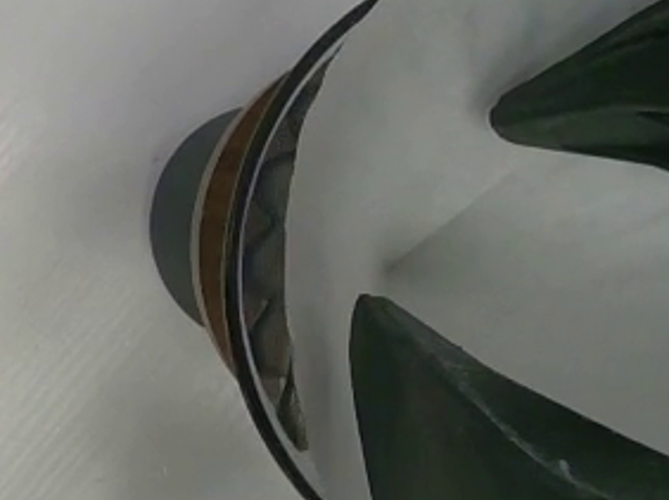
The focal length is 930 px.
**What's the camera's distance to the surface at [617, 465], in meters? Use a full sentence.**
The camera is separated from the surface at [617, 465] by 0.085 m.

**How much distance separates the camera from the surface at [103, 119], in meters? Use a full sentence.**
Seen from the camera, the surface at [103, 119] lies at a depth of 0.331 m.

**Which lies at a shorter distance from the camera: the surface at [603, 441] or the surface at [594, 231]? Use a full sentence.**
Depth-wise, of the surface at [603, 441] and the surface at [594, 231], the nearer is the surface at [603, 441].

